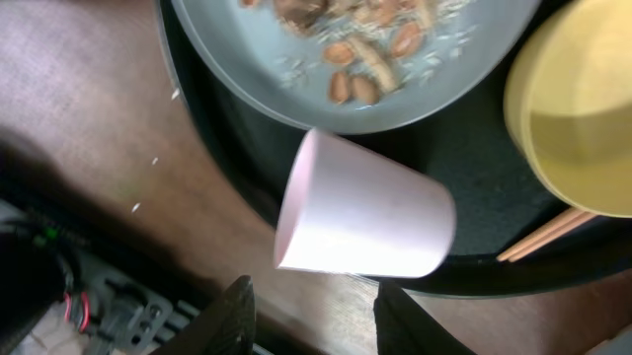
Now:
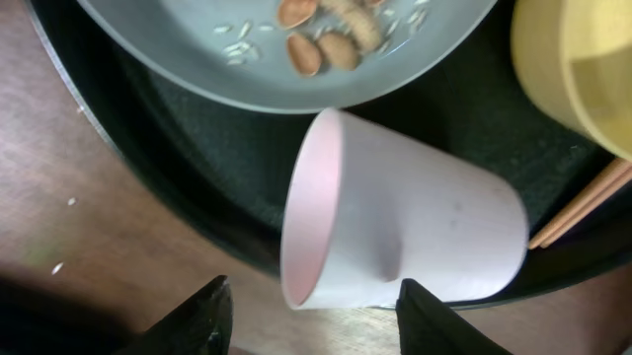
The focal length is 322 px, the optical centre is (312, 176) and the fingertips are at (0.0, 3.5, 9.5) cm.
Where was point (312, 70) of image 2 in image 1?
[340, 100]
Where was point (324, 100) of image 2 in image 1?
[345, 124]
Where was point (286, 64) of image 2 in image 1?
[323, 93]
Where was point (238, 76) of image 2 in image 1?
[285, 96]
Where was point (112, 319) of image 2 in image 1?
[167, 252]
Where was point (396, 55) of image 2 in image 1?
[407, 99]
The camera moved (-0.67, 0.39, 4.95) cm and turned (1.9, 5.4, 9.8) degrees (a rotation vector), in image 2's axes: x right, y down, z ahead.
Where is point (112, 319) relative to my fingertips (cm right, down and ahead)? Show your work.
In image 1: (167, 252)
Lens distortion: small
With the camera's turn undone = (167, 252) rotated by (-1.9, -5.4, -9.8) degrees = (144, 295)
Disparity in x = 144 − 112 = 32 px
Pixels from centre = 144 − 312 = -168 px
Depth = (focal length × move right − pixels from centre × move ahead) / disparity = (322 × (-0.67) − (-168) × 4.95) / 32 = (-215.74 − (-831.6)) / 32 = 615.86 / 32 = 19.2 cm
Right of the camera ≈ -12.2 cm
Down from the camera ≈ 8.7 cm
Offset = (right, down, depth) − fingertips = (-12.2, 8.7, 19.2) − (0.0, 3.5, 9.5) = (-12.2, 5.2, 9.7) cm
If I closed now, would that point be between the fingertips? no
